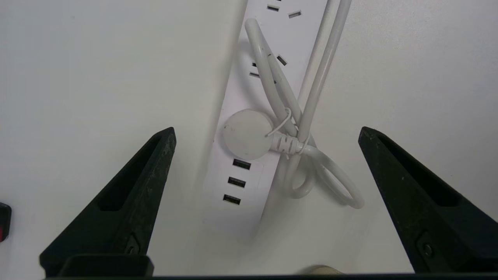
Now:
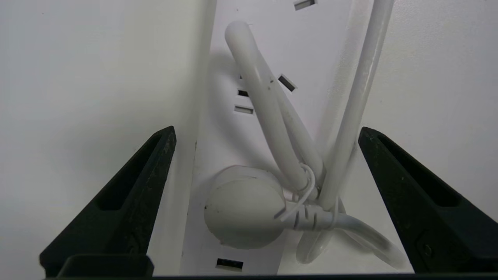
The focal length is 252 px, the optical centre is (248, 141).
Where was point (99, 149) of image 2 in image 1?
[160, 106]
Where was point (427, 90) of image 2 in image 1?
[388, 79]
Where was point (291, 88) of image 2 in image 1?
[284, 63]
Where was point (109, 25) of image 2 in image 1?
[180, 26]
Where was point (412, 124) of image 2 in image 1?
[377, 103]
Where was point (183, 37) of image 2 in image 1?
[223, 35]
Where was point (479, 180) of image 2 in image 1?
[431, 151]
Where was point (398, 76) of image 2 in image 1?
[366, 67]
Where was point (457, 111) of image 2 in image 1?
[411, 96]
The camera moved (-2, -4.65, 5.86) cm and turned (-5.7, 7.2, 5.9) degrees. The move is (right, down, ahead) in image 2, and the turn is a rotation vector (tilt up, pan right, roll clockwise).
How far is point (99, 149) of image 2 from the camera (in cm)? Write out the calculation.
Same point in image 1: (160, 106)
Lens distortion: small
Corrected for the turn = (160, 106) rotated by (5.7, -7.2, -5.9) degrees = (116, 89)
Disparity in y = 89 − 149 = -60 px
Pixels from centre = 89 − 141 = -52 px
Depth = (focal length × move down − pixels from centre × move ahead) / disparity = (252 × (-4.65) − (-52) × 5.86) / (-60) = (-1171.8 − (-304.72)) / (-60) = -867.08 / (-60) = 14.5 cm
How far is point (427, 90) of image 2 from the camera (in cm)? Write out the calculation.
Same point in image 1: (388, 79)
Lens distortion: small
Corrected for the turn = (388, 79) rotated by (5.7, -7.2, -5.9) degrees = (345, 44)
Disparity in x = 345 − 427 = -82 px
Pixels from centre = 345 − 248 = 97 px
Depth = (focal length × move right − pixels from centre × move ahead) / disparity = (252 × (-2) − 97 × 5.86) / (-82) = (-504 − 568.42) / (-82) = -1072.42 / (-82) = 13.1 cm
